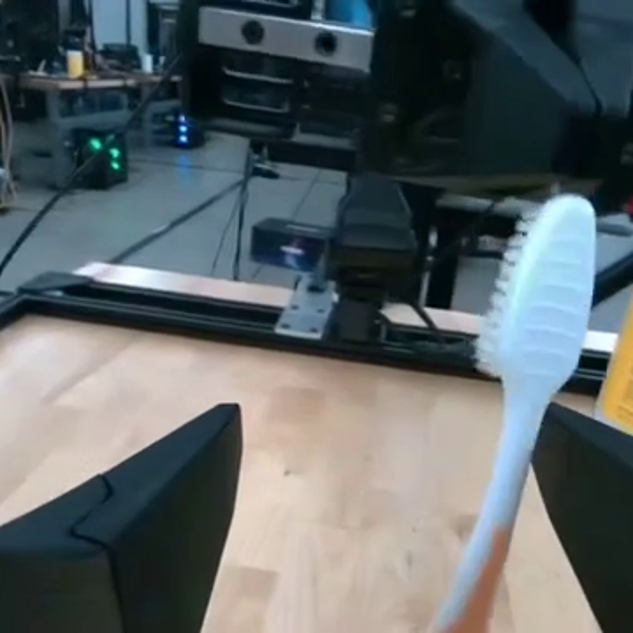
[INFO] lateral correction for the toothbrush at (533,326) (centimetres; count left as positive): -2.1
